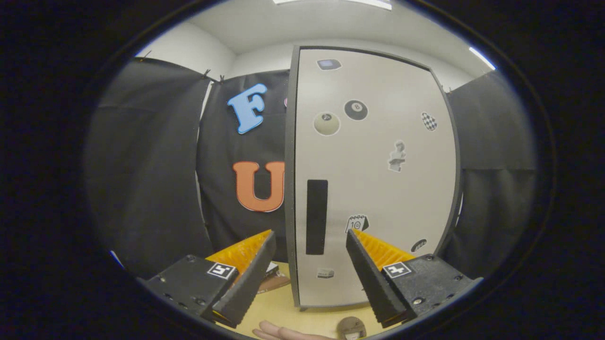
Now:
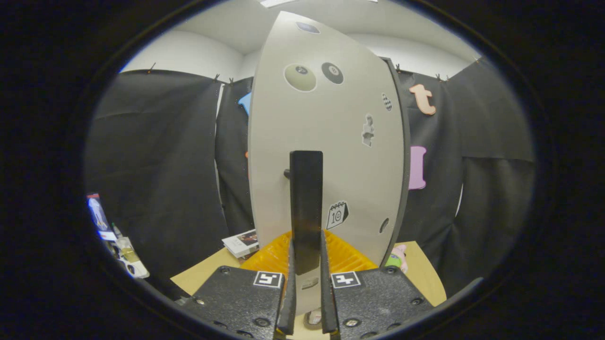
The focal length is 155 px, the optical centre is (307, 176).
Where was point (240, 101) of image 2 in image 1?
[229, 102]
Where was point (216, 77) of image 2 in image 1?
[206, 73]
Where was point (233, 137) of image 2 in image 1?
[218, 141]
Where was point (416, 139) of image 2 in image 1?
hidden
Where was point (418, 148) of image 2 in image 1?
hidden
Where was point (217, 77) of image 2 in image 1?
[207, 73]
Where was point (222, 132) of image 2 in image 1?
[206, 136]
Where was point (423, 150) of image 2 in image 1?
hidden
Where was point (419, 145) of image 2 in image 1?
hidden
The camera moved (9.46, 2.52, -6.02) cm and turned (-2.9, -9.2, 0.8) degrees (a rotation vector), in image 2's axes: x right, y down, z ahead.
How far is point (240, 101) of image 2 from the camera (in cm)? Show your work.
Match in image 1: (229, 102)
Lens distortion: too large to triangulate
Depth ≈ 97.1 cm
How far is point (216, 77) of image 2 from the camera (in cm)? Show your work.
Match in image 1: (206, 73)
Lens distortion: too large to triangulate
Depth ≈ 85.2 cm
